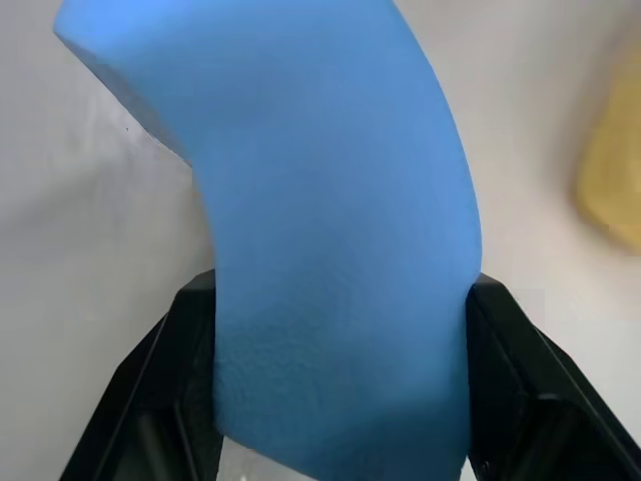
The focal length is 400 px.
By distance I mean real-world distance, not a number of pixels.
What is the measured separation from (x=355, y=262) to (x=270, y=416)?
0.029 m

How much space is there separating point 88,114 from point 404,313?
128mm

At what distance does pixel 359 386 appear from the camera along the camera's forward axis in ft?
0.213

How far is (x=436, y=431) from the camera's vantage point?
6.7 cm

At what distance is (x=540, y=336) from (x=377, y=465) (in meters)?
0.035

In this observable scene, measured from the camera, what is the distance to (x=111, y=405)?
0.191 ft

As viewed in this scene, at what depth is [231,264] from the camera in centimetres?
6.6

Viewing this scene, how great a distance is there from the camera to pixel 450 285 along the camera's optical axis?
0.071 metres

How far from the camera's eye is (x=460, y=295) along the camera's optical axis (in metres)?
0.072

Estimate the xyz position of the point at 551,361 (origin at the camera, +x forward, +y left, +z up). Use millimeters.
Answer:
(62, -37, -19)

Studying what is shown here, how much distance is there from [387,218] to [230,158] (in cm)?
2.9

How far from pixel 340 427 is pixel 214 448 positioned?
22 millimetres

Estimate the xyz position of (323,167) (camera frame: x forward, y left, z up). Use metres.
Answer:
(0.070, -0.001, 0.013)

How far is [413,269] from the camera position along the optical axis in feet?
0.225

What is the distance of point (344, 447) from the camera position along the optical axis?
0.216 feet

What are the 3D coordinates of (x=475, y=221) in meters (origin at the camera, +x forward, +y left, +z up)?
(0.077, -0.031, 0.004)

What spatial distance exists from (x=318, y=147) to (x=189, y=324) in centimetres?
3.7

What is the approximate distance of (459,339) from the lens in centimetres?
7.2
